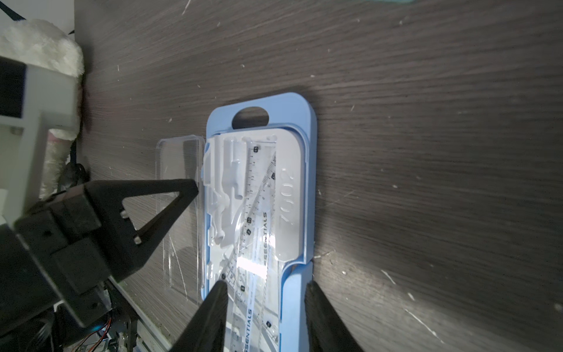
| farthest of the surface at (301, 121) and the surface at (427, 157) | The surface at (301, 121). |
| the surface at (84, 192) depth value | 13 centimetres. |
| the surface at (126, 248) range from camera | 14 centimetres. |
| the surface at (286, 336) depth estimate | 14 centimetres. |
